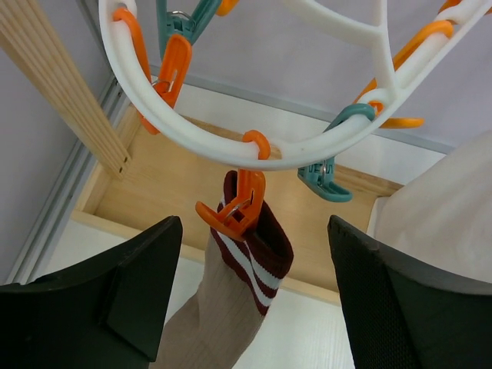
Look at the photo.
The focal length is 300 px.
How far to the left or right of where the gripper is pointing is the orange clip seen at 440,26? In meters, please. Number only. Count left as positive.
-0.070
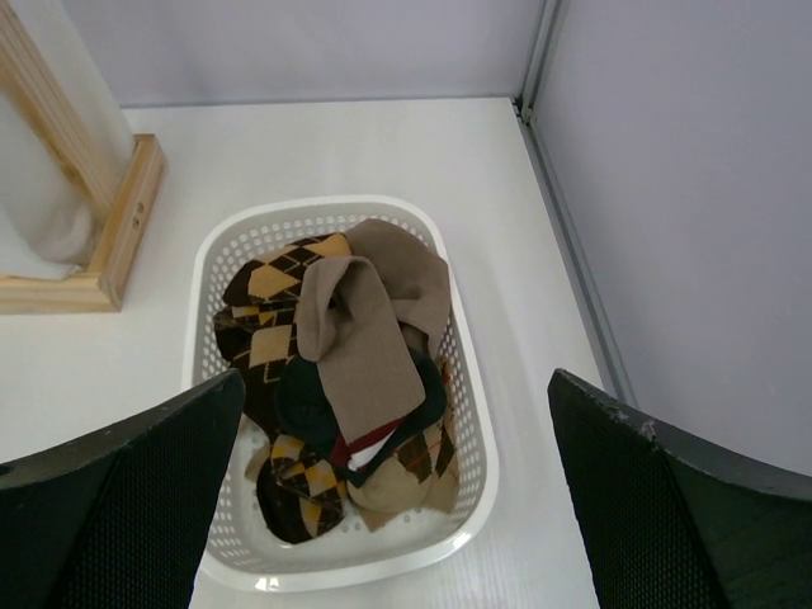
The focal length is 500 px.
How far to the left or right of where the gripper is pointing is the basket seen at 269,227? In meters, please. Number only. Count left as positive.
0.138
